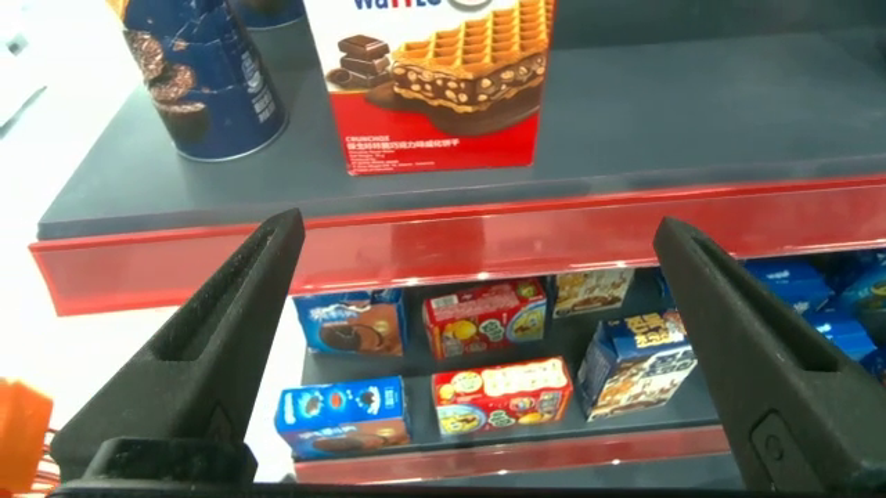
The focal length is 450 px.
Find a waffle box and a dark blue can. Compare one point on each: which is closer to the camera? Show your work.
Waffle box: at (439, 76), depth ≈ 19.3 cm
Dark blue can: at (206, 76), depth ≈ 21.6 cm
Comparison: 19.3 < 21.6
Answer: waffle box
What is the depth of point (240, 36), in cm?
22.0
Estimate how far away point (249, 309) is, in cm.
9.3
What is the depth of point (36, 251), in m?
0.219
